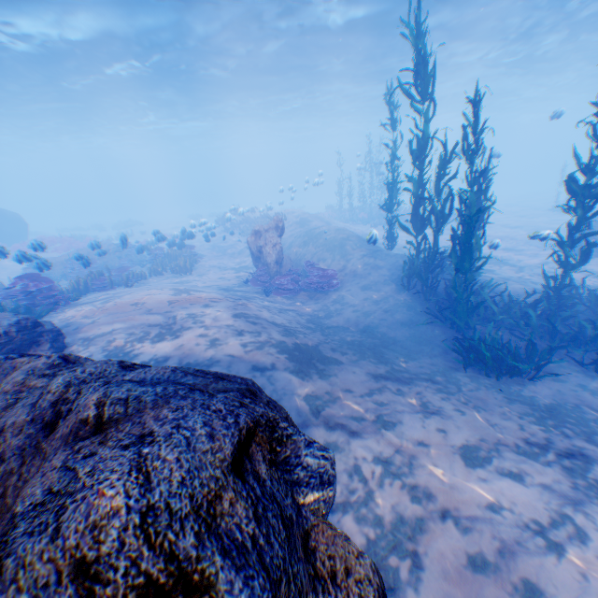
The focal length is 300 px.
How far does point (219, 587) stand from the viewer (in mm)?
793

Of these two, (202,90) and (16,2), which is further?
(202,90)

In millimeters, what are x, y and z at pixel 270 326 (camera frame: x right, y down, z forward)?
(-686, 663, 7195)

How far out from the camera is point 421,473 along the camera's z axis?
3705 mm

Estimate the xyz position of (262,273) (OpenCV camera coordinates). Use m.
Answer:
(-1.63, -1.13, 13.20)

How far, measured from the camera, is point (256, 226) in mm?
13578

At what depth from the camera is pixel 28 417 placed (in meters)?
1.48

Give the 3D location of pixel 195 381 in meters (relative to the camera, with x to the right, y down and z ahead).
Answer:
(-0.58, 0.47, 1.69)

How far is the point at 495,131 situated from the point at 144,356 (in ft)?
333

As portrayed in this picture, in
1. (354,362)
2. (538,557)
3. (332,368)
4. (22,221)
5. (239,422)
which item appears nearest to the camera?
(239,422)

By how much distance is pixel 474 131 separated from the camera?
7.32 meters

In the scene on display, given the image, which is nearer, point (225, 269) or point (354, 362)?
point (354, 362)

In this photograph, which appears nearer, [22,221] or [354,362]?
[354,362]

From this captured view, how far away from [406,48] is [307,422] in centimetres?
2738

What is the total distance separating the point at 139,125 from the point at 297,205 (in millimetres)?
27937

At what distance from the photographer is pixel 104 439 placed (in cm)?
106

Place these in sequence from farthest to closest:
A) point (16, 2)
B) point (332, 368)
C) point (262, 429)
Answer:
point (16, 2), point (332, 368), point (262, 429)

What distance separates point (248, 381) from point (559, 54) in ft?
126

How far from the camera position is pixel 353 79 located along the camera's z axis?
27766 millimetres

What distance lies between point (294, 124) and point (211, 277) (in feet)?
138

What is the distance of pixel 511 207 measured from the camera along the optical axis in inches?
1286

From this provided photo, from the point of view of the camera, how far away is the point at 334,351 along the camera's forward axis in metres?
6.73

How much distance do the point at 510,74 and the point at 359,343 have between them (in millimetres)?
37423
